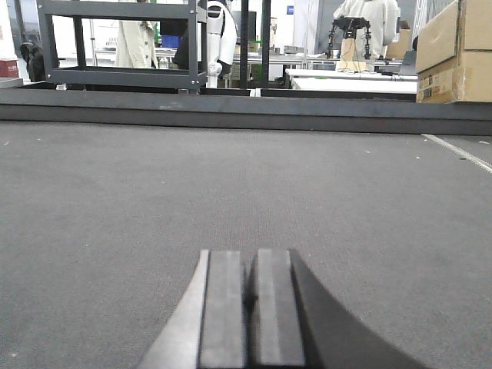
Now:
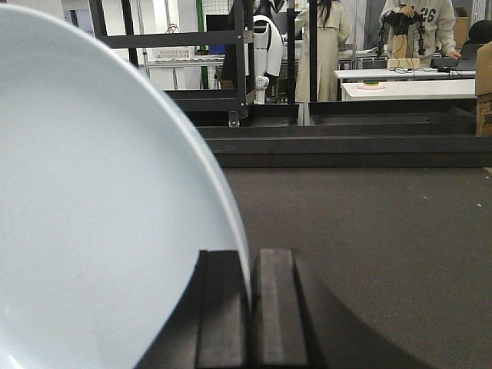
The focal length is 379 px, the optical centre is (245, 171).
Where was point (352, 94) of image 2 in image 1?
[302, 85]
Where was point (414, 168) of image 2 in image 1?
[359, 133]
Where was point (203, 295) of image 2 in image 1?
on the gripper
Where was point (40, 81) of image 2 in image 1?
out of view
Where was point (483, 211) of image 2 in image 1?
[422, 162]
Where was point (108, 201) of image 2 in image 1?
out of view
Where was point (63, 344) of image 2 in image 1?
out of view
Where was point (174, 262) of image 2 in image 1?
out of view
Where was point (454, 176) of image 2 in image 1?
[395, 138]
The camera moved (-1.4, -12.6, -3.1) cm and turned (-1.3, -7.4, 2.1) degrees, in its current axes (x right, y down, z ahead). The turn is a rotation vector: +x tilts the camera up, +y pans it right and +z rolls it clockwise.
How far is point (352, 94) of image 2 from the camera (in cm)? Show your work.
Match in image 1: (302, 85)
Lens distortion: small
Without the rotation = (302, 85) rotated by (1.3, 7.4, -2.1) degrees = (350, 70)
Shift in y = 70 - 94 = -24 px
Pixels from centre = 70 - 171 = -101 px
Depth = (focal length * move down - pixels from centre * move ahead) / shift = (379 * (-12.6) - (-101) * (-3.1)) / (-24) = (-4775.4 - 313.1) / (-24) = -5088.5 / (-24) = 212.0 cm
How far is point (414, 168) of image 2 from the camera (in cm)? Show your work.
Match in image 1: (359, 133)
Lens distortion: small
Without the rotation = (359, 133) rotated by (1.3, 7.4, -2.1) degrees = (414, 117)
Shift in y = 117 - 168 = -51 px
Pixels from centre = 117 - 171 = -54 px
Depth = (focal length * move down - pixels from centre * move ahead) / shift = (379 * (-12.6) - (-54) * (-3.1)) / (-51) = (-4775.4 - 167.4) / (-51) = -4942.8 / (-51) = 96.9 cm
